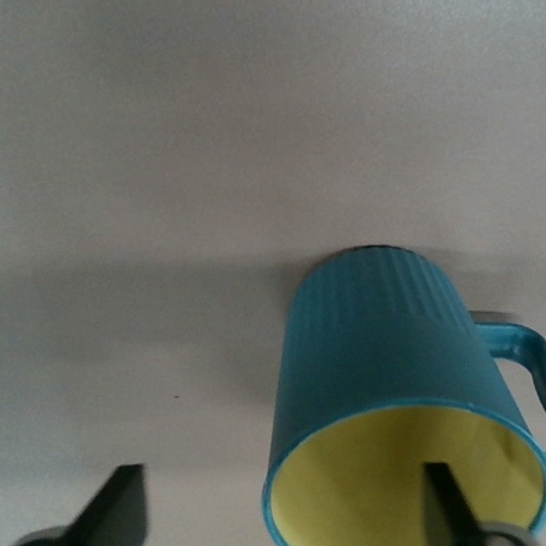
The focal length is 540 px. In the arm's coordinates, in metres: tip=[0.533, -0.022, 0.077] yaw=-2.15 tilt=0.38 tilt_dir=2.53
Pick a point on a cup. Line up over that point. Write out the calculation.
Cup: at (394, 387)
Spot straight below the gripper: (284, 477)
Error right in the image ≈ 0.029 m
Error up in the image ≈ 0.045 m
Image right, in the arm's axes = (cos(yaw), sin(yaw)) = (cos(-2.15), sin(-2.15)) = (-0.547, -0.837)
Image up, in the arm's axes = (-sin(yaw), cos(yaw)) = (0.837, -0.547)
Move = error right × image right + error up × image up = 0.029 × (-0.547, -0.837) + 0.045 × (0.837, -0.547) = (0.022, -0.049) m
Target = tip + move = (0.533, -0.022) + (0.022, -0.049) = (0.555, -0.071) m
Distance to move = √(0.022² + (-0.049)²) = 0.054 m
Lined up already (within 0.02 m)? 0.054 ≥ 0.02, so no
